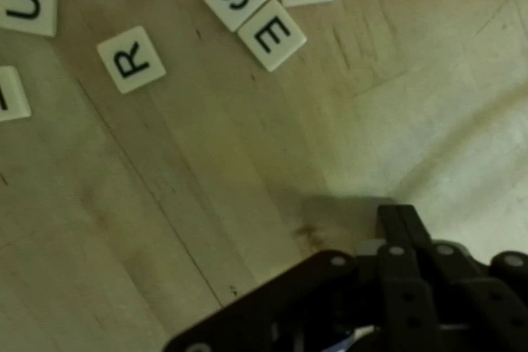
Ignore everything else; how wide is the tile near (127, 52)? Round it. Answer in a sentence.
Answer:
The real-world width of the tile near (127, 52) is close to 0.02 meters.
How far into the scene is the tile near (127, 52), counting from the camera? Round it. Answer in a sentence.
Answer:
The tile near (127, 52) lies at roughly 0.15 meters from the camera.
